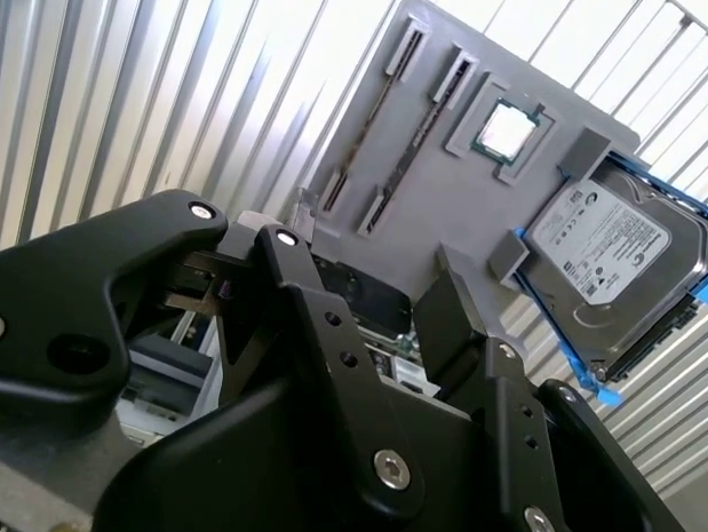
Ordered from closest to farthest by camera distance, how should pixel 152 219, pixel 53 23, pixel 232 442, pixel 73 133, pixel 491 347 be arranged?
pixel 232 442
pixel 152 219
pixel 491 347
pixel 53 23
pixel 73 133

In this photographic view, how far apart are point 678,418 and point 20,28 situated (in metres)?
0.699

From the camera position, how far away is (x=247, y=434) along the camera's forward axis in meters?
0.066

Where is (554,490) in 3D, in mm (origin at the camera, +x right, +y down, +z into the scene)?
(34, 38, 76)

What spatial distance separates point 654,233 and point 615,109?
0.413ft

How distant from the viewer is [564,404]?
0.361 ft

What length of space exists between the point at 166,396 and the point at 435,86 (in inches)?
10.41

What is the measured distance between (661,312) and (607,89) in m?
0.176

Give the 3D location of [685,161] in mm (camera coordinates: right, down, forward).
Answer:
(259, -81, 348)

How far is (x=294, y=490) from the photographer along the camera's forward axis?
0.203 feet

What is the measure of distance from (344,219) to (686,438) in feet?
1.579

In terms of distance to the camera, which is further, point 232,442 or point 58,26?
point 58,26

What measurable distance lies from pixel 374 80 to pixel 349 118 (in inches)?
1.23

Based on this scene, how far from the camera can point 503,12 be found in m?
0.296

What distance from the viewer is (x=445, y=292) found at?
14.8 centimetres

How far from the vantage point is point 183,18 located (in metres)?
0.297

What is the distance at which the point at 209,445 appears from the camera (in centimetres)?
6.1

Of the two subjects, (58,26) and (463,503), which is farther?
(58,26)

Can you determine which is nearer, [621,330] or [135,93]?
[621,330]

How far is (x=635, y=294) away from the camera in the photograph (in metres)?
0.249

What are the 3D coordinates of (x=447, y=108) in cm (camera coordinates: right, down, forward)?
(6.2, -10.4, 29.6)

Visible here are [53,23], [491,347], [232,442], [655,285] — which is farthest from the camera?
[53,23]

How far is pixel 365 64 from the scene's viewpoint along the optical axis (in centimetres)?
31.0
